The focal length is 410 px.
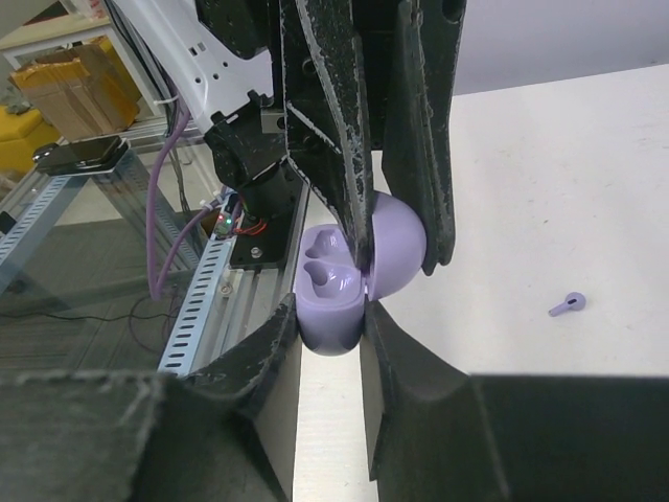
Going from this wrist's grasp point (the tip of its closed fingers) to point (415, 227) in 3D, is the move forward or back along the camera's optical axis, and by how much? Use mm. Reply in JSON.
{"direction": "back", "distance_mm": 32}

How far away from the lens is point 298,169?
0.17m

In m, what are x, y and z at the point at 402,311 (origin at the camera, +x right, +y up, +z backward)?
(0.065, -0.055, -0.393)

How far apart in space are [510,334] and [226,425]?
1.158ft

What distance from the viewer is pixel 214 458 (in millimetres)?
48

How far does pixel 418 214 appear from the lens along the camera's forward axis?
127 mm

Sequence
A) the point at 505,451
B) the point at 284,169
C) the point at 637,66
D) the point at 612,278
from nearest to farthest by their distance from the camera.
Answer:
1. the point at 505,451
2. the point at 612,278
3. the point at 284,169
4. the point at 637,66

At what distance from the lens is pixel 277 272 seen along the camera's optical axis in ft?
1.54

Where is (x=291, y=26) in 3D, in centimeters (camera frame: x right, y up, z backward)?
(-1.6, 8.2, -14.5)

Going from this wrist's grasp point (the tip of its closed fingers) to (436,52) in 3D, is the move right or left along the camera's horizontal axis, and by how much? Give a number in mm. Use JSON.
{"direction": "right", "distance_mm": 33}

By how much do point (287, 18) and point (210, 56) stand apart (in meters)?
0.30

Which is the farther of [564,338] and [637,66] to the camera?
[637,66]

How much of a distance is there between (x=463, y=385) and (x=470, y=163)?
0.52m

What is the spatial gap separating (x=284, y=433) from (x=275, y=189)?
1.390 feet

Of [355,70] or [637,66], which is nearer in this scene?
[355,70]

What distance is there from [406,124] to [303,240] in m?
0.05

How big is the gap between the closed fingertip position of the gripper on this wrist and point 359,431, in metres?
0.22

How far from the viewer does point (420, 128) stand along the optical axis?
0.407 ft

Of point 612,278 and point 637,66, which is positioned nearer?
point 612,278

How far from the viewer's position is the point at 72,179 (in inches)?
28.59

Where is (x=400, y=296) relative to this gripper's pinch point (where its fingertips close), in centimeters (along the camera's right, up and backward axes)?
(6.6, -2.5, -25.6)

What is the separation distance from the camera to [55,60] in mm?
732

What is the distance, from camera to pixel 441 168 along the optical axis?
12.3 centimetres

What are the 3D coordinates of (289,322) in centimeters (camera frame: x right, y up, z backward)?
(-1.3, -1.9, -11.3)

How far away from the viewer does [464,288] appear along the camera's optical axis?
396mm

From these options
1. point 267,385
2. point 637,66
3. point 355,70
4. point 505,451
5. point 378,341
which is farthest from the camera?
point 637,66

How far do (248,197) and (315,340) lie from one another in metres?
0.39
